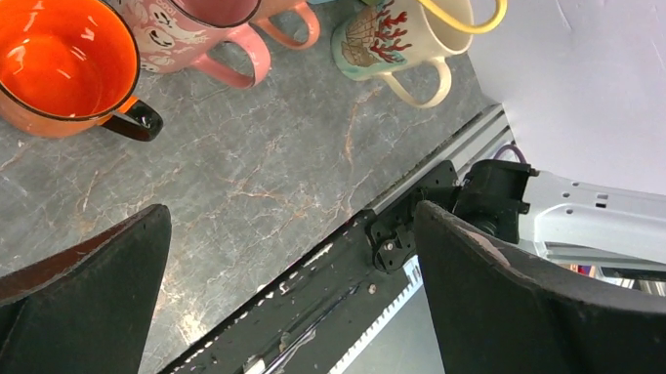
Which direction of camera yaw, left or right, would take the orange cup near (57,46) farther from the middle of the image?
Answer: right
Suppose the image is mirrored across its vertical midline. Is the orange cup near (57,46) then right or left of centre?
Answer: right
